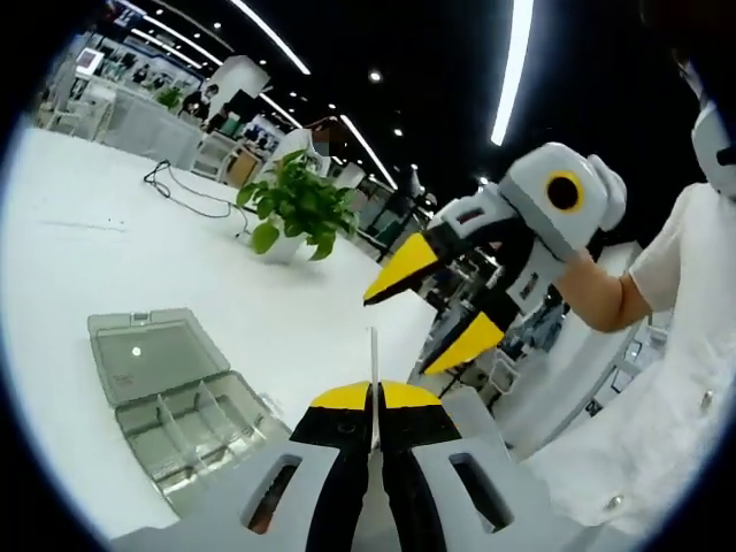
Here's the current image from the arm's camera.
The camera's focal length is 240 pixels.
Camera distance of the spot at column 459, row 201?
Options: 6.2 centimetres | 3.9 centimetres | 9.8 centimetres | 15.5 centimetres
15.5 centimetres
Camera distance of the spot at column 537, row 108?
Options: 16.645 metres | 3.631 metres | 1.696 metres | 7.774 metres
1.696 metres
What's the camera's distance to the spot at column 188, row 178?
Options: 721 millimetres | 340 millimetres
721 millimetres
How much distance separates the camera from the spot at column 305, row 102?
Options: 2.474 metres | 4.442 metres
4.442 metres
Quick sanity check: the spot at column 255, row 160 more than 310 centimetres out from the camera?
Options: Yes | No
Yes
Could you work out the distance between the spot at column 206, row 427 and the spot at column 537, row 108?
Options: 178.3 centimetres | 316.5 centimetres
316.5 centimetres
